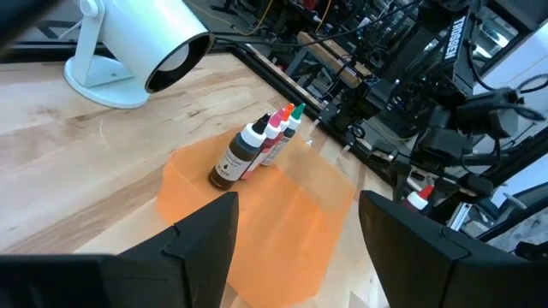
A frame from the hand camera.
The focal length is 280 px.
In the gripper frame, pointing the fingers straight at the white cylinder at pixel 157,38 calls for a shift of 0.14 meters left and 0.07 meters up.
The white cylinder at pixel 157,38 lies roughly 0.28 meters from the fingertips.
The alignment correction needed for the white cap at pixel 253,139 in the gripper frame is 0.04 meters left and 0.04 meters down.
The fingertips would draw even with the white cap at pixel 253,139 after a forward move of 0.21 meters.
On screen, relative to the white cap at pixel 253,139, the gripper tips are lower.
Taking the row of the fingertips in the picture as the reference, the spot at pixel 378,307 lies below it.
